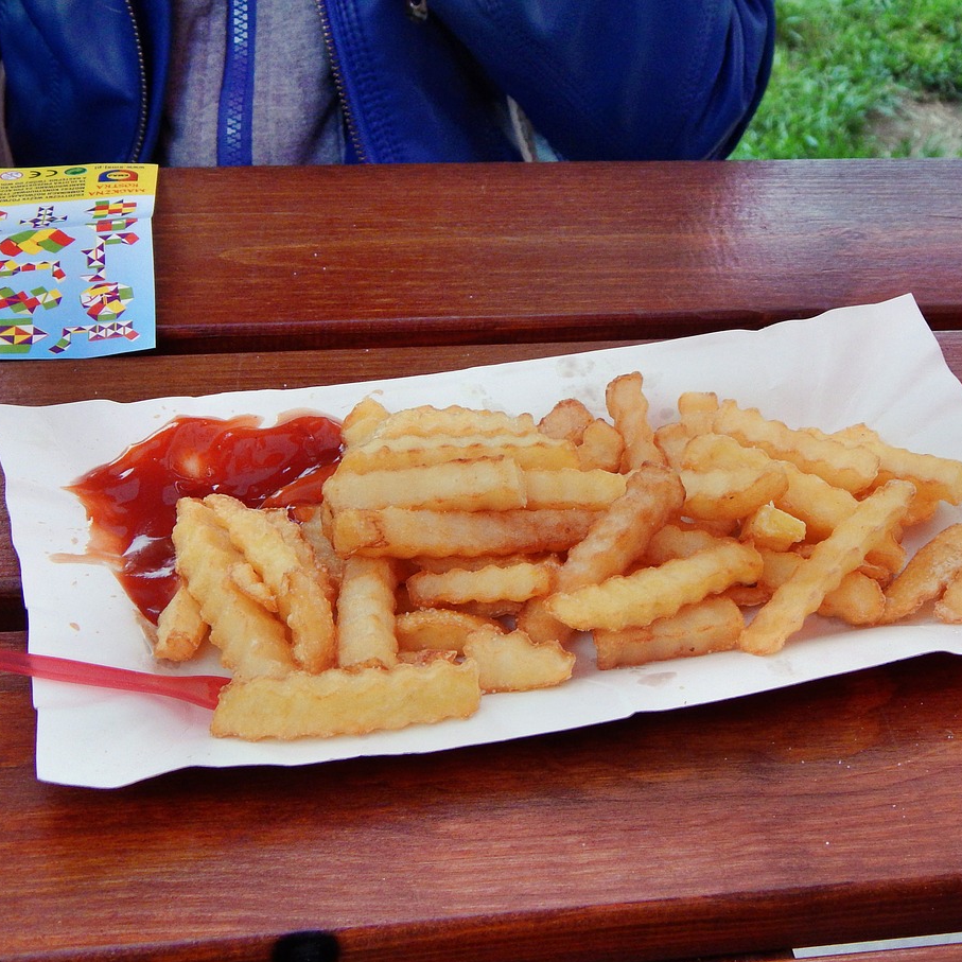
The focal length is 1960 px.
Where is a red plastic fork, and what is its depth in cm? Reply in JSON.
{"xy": [68, 669], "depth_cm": 41.4}
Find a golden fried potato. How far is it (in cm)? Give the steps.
Pixel: (348, 701)
Edge pixels: (214, 714), (478, 687)
Size in the image = √((478 - 214)² + (714 - 687)²) = 265 px
Actual size ≈ 5.4 cm
Distance = focal length × actual size / size in the image = 1960 × 5.4 / 265 = 39.9 cm
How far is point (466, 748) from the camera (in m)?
0.413
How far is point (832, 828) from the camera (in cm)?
40.1
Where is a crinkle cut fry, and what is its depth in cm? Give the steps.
Pixel: (223, 597)
Edge pixels: (178, 501), (269, 677)
Size in the image = √((269 - 178)² + (677 - 501)²) = 198 px
Actual size ≈ 4.3 cm
Distance = focal length × actual size / size in the image = 1960 × 4.3 / 198 = 42.6 cm
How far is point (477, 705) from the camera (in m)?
0.411
